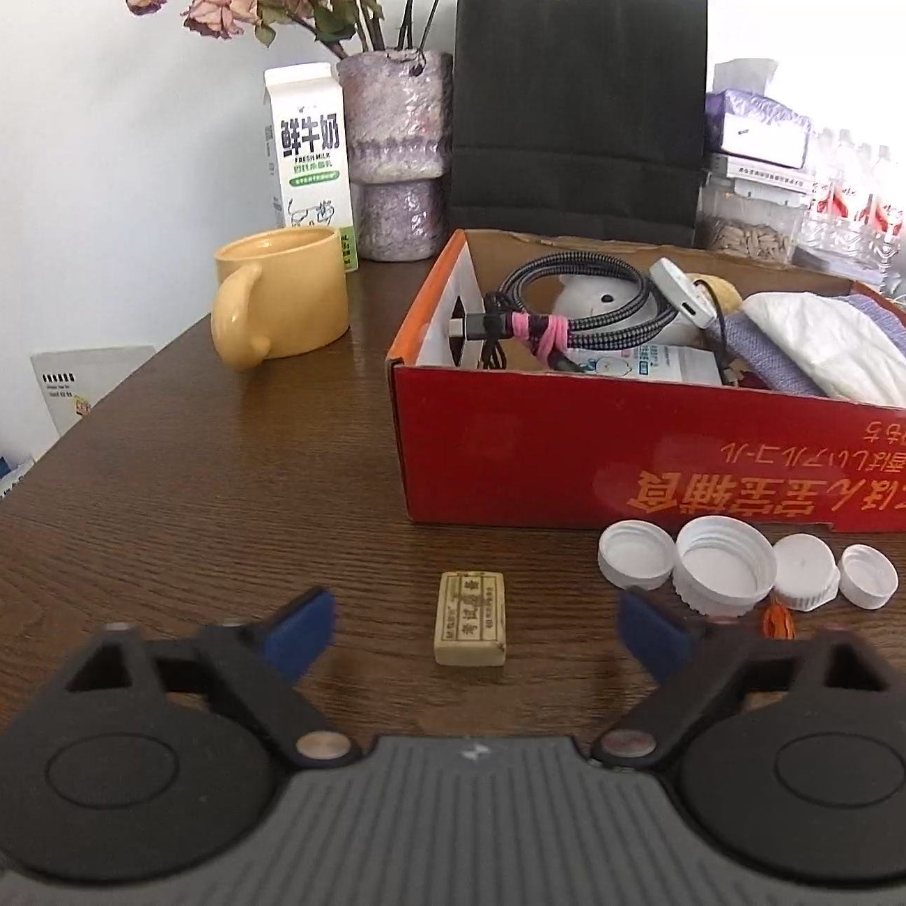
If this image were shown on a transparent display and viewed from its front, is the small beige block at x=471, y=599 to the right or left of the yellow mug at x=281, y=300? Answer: right
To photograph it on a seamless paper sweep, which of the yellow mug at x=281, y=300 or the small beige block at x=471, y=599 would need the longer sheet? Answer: the yellow mug
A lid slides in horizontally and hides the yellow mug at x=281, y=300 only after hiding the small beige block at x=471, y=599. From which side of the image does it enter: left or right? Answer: right
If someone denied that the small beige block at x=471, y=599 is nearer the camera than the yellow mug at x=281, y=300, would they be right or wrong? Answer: wrong
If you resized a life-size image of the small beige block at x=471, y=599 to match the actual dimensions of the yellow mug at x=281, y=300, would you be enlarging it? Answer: yes
